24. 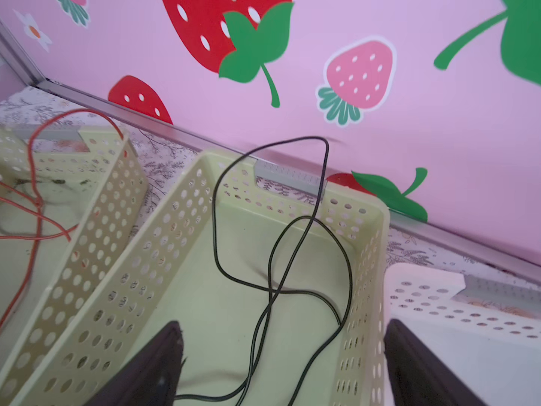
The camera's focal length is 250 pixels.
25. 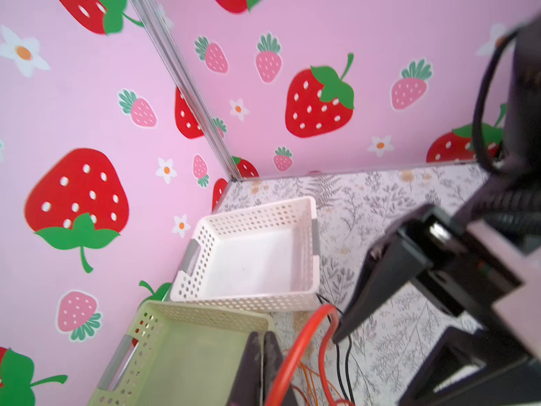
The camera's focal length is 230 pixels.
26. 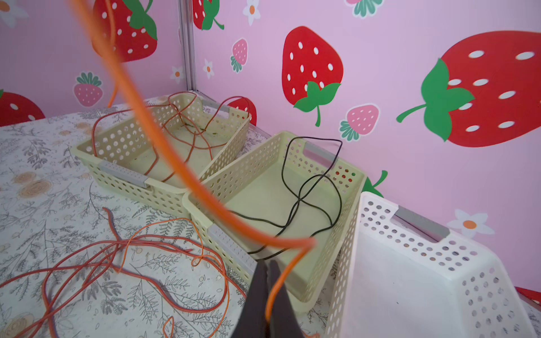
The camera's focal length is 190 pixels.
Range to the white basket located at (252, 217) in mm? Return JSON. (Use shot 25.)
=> {"answer_mm": 549}
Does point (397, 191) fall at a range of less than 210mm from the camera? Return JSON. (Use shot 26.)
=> {"answer": false}
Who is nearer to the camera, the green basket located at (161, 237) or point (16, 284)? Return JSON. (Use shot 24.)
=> {"answer": "green basket located at (161, 237)"}
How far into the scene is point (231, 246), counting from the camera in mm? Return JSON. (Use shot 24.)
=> {"answer_mm": 309}
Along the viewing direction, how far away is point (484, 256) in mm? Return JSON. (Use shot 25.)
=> {"answer_mm": 127}
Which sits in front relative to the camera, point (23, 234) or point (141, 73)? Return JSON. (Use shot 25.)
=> {"answer": "point (23, 234)"}
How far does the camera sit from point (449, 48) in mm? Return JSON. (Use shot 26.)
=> {"answer_mm": 312}
